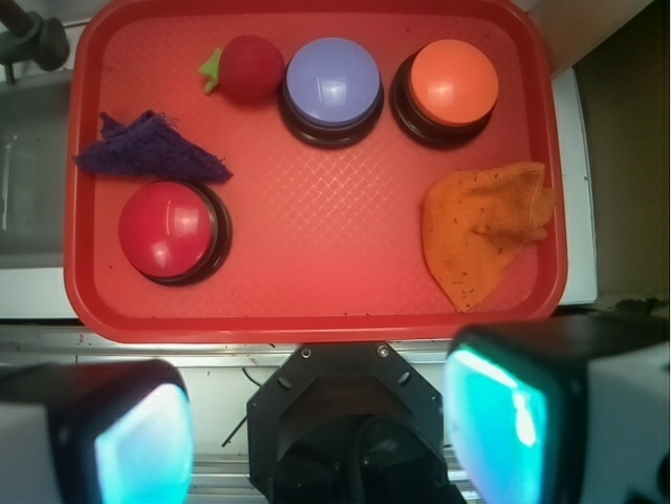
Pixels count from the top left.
Input: Determine whether the surface at (x=613, y=135) is positioned at a distance of less than 10 centimetres from the camera. Return a boolean.
Output: false
Input: Which of the two, the surface at (x=370, y=163) or the surface at (x=18, y=120), is further from the camera?
Output: the surface at (x=18, y=120)
Input: Could you estimate how far the surface at (x=213, y=249) is from the camera? No need to be exact. Say it as you would aloud.
Output: twenty-six centimetres
Input: Please determine how far apart the surface at (x=18, y=120) and the surface at (x=213, y=249) are. No need to be exact. Say it as you would aloud.
Output: twenty-eight centimetres
Input: Q: distance between the surface at (x=370, y=163) and the surface at (x=149, y=78)? No need to be exact. Say it as you would aloud.
Output: twenty centimetres
